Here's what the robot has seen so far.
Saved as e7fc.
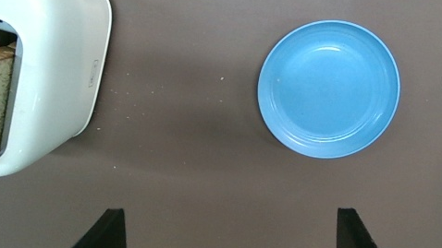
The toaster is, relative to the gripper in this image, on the left.
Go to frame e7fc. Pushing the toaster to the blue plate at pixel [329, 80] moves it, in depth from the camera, farther
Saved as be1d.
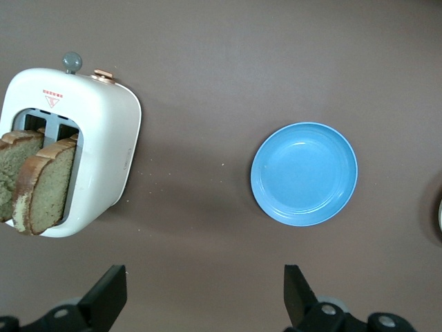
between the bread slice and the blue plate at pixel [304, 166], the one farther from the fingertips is the blue plate.
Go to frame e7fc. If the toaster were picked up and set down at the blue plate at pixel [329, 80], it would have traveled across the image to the right.
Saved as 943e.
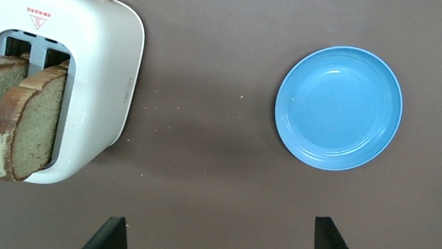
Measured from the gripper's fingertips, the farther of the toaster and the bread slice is the toaster.
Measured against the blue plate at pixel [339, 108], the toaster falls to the left in the image.
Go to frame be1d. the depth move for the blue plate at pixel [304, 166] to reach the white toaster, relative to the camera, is closer
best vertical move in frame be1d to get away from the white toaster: down
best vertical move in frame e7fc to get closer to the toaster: up
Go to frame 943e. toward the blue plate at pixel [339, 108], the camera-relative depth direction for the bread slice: farther
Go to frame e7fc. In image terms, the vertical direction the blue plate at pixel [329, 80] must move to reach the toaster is up.
